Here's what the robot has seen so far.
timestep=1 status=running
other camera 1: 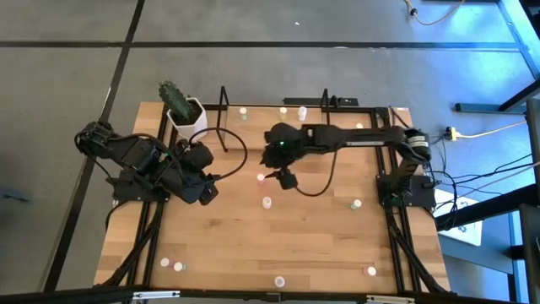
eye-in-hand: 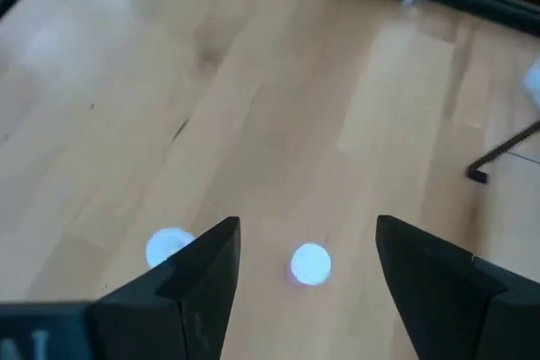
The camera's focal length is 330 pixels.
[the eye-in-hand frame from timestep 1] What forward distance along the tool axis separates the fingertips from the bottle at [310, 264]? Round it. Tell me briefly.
That'd be 8 centimetres.
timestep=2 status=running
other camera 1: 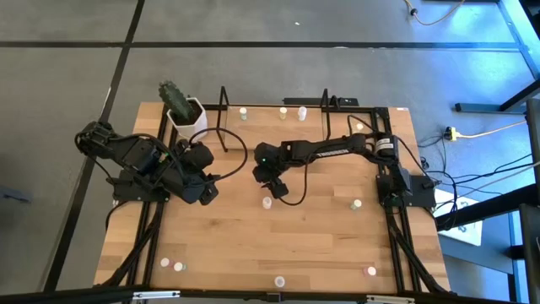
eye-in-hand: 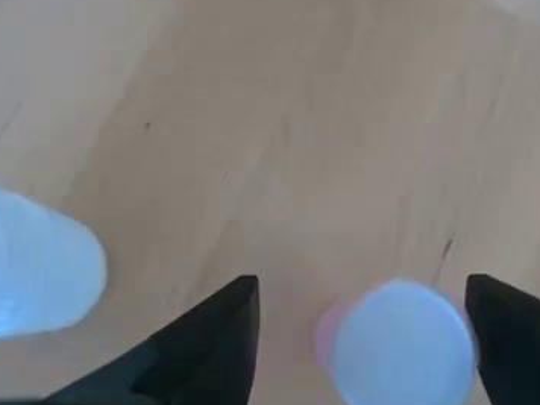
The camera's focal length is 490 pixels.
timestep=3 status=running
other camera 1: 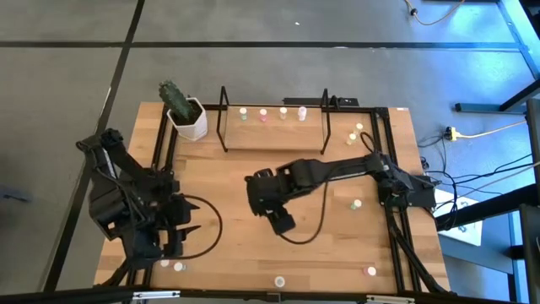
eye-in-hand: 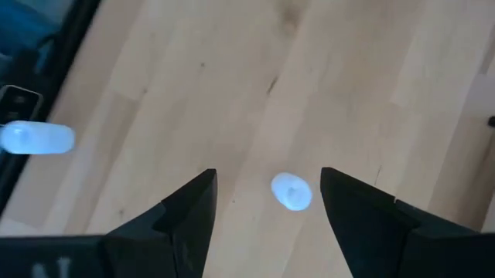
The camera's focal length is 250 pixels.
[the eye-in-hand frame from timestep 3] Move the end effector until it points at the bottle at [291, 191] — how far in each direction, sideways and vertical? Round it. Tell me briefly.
Move 3 centimetres right and 8 centimetres down.
